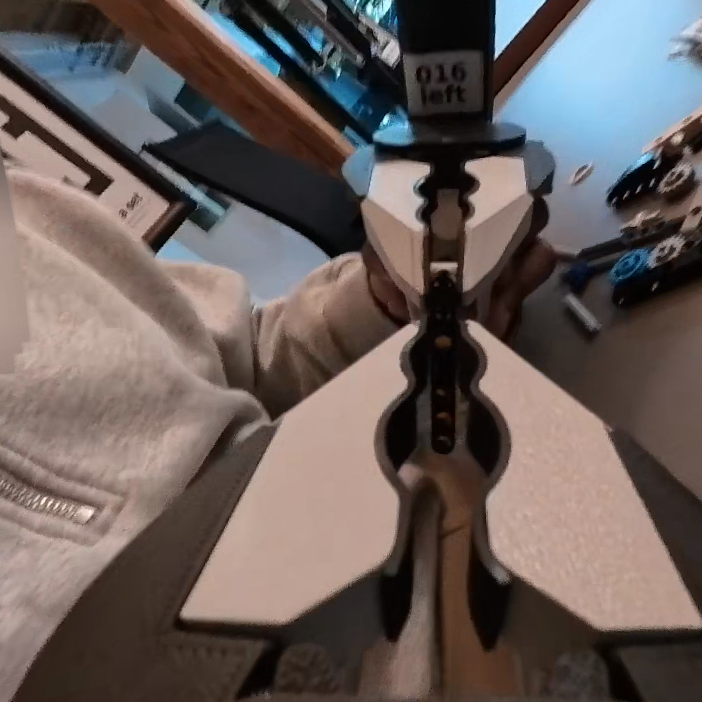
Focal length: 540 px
Let me know the depth of the surface at (45, 138).
A. 73.2 centimeters B. 291.4 centimeters C. 581.5 centimeters D. 146.1 centimeters
-> A.
How far back from the surface at (178, 581) is the surface at (132, 137) along the optical axis?
A. 274.3 centimeters B. 476.7 centimeters
-> B.
The surface at (559, 19) closer than the surface at (255, 332)?
A. Yes B. No
-> B.
From the camera, how far is the surface at (599, 100)?
A. 39.8 centimeters B. 56.1 centimeters
-> A.
Distance of the surface at (193, 36) from the lens?
A. 184.1 centimeters B. 128.5 centimeters
-> A.
Find the real distance, not the image one, between the surface at (599, 100) and the surface at (178, 581).
A. 29.9 centimeters B. 45.1 centimeters
-> B.
